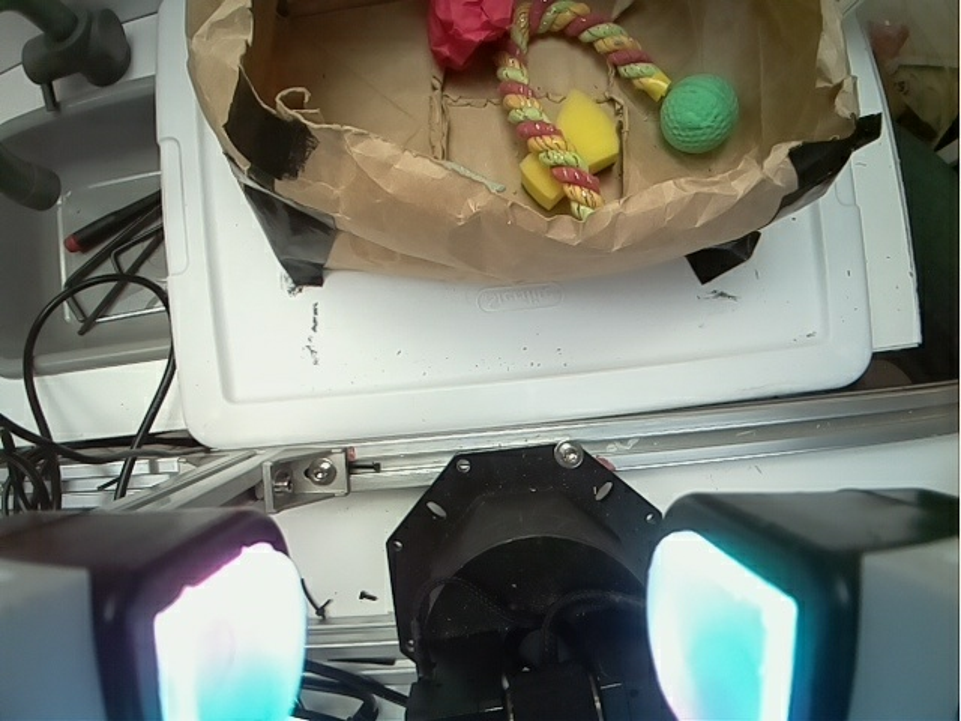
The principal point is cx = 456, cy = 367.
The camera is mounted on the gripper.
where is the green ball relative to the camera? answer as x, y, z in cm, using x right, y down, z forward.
(12.7, -13.6, 25.1)
